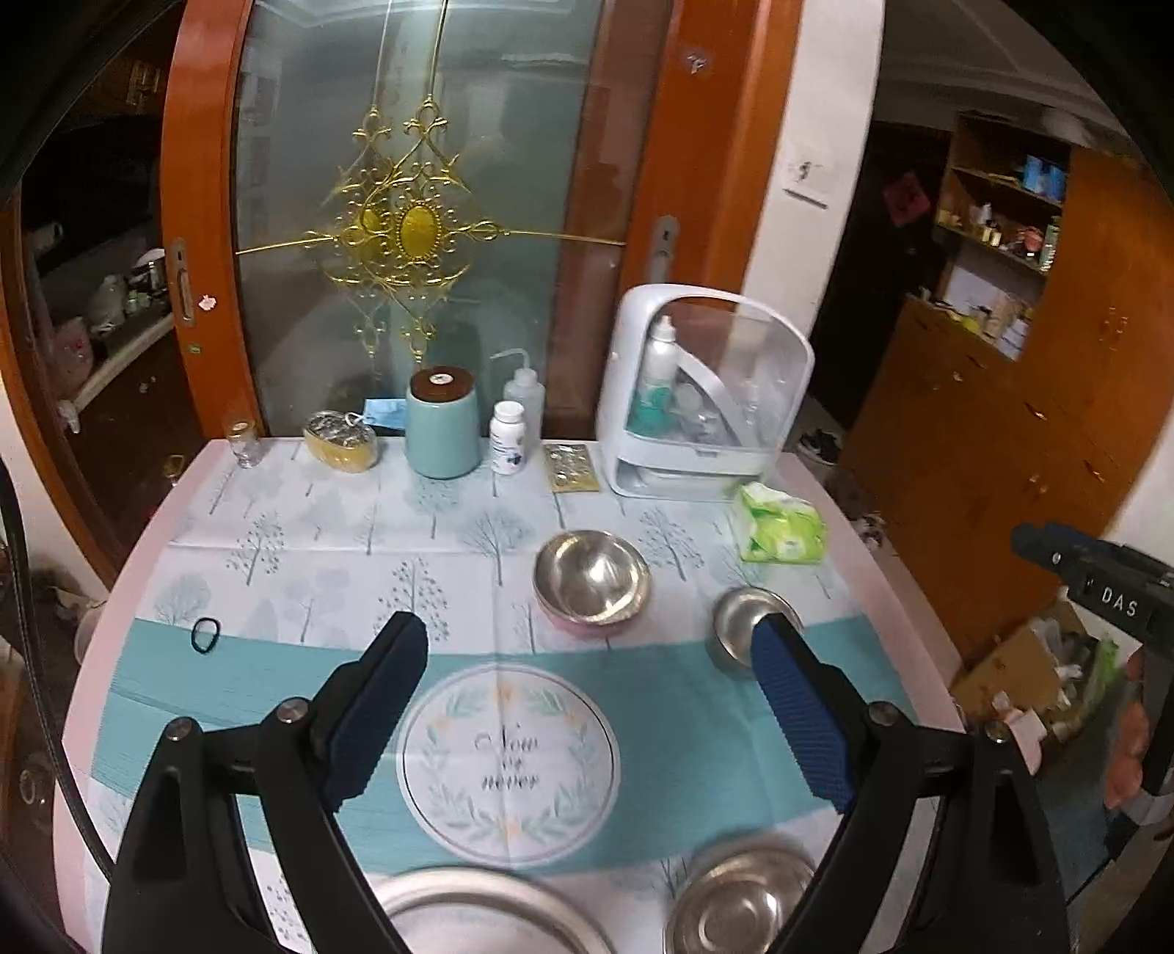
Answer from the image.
Query: What depth does the camera see the large steel bowl at 593,581 at? Tell me briefly.
Result: Looking through the camera, the large steel bowl at 593,581 is about 481mm away.
Query: What depth does the camera see the teal jar at? Tell me briefly.
Result: Looking through the camera, the teal jar is about 570mm away.
Query: What depth does the camera see the tree-print cloth at? Tell me briefly.
Result: Looking through the camera, the tree-print cloth is about 363mm away.
Query: I need the actual distance from the teal jar at 442,425 to the tree-print cloth at 548,753, not the on-screen one. Tell me briefly.
Result: The distance separating the teal jar at 442,425 and the tree-print cloth at 548,753 is roughly 416mm.
Query: I'd like the real length of the teal jar, please. Tell me briefly.
Result: The estimated length of the teal jar is 158mm.
